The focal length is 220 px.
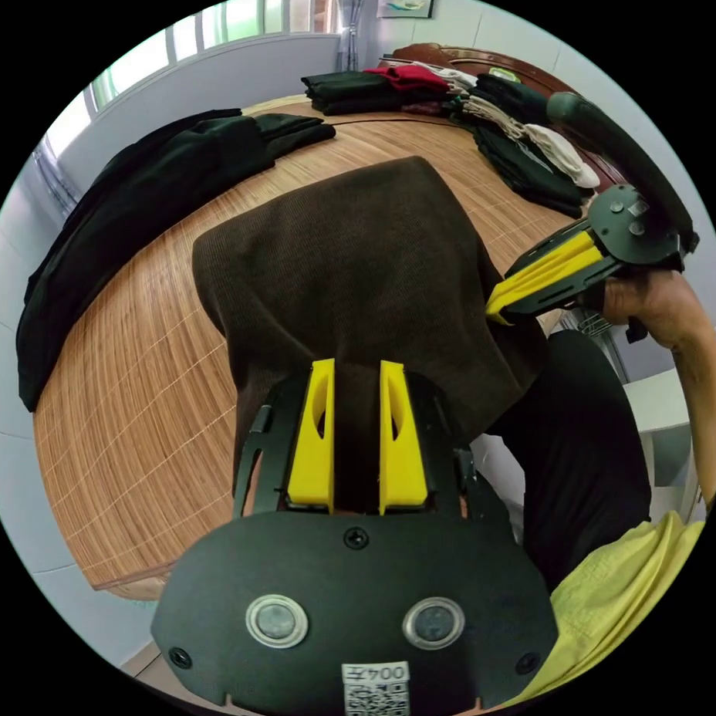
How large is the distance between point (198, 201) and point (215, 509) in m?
0.504

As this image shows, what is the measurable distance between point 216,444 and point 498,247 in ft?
1.598

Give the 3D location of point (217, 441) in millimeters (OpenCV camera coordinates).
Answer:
(-146, 85, 189)

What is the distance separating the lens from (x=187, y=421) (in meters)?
0.192

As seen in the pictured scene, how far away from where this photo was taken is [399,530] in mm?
45

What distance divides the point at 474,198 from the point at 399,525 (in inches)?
20.97

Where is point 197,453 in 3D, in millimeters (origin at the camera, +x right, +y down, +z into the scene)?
(-174, 100, 182)

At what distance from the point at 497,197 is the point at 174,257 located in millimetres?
662

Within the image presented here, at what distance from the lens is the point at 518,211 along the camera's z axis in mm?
357

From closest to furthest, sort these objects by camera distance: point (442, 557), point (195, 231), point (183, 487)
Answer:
point (442, 557) < point (183, 487) < point (195, 231)

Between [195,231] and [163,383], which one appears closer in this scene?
[163,383]

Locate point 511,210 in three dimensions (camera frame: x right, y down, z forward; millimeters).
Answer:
(343, -337, 354)

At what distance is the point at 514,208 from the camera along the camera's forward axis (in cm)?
35.9

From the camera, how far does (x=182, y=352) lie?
21.6 cm

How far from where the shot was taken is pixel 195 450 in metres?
0.182

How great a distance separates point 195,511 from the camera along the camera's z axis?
6.29 inches

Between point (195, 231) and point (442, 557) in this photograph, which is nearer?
point (442, 557)

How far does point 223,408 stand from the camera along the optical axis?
20.1 cm

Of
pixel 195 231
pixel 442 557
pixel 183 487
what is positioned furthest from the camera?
pixel 195 231

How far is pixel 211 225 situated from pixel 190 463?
0.362 metres

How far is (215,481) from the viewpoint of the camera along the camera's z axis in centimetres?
17.4
